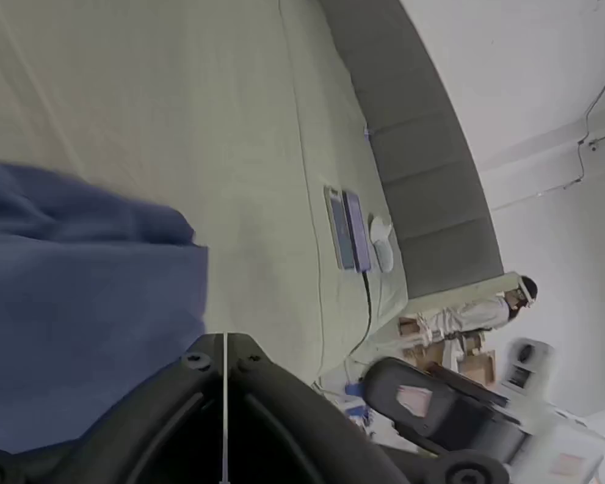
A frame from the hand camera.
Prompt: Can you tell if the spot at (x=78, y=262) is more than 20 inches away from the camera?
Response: No

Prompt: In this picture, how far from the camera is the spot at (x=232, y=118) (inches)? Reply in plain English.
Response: Roughly 15.8 inches from the viewpoint.

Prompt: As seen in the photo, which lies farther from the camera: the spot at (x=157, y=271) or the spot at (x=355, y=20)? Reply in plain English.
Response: That would be the spot at (x=355, y=20).

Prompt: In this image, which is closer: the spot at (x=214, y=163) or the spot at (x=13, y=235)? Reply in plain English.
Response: Closer: the spot at (x=13, y=235)

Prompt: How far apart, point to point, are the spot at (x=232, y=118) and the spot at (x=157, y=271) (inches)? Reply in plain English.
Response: Approximately 9.8 inches.

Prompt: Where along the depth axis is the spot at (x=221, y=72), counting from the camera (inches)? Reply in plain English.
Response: The spot at (x=221, y=72) sits about 15.9 inches away.

